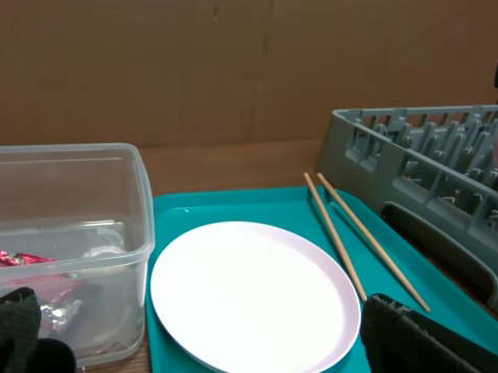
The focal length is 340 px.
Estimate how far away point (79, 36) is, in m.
0.505
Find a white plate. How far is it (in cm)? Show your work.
Location: (257, 306)
Opposite edges: (151, 297), (356, 297)
Size in the image = 356 − 151 = 205 px
Actual size ≈ 18.6 cm
Distance = focal length × actual size ÷ size in the image = 340 × 18.6 ÷ 205 = 30.8 cm
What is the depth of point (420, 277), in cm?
35.7
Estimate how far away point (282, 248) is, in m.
0.367
